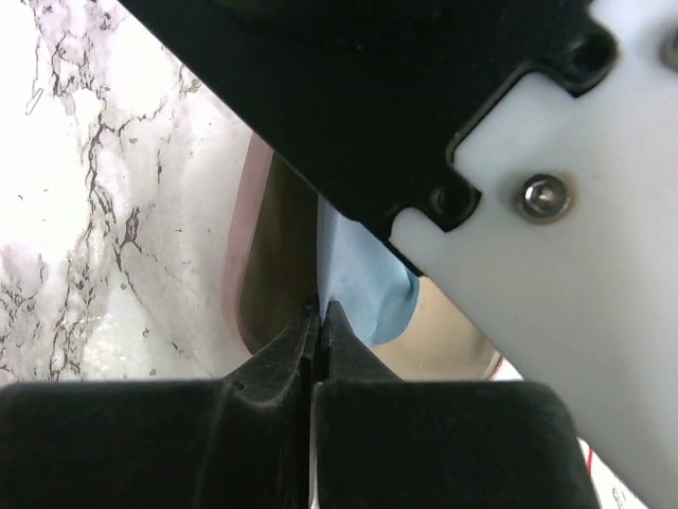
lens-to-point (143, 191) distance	163 mm.
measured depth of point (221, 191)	171 mm.
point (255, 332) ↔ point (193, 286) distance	30 mm.
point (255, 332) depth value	162 mm.
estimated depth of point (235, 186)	173 mm.
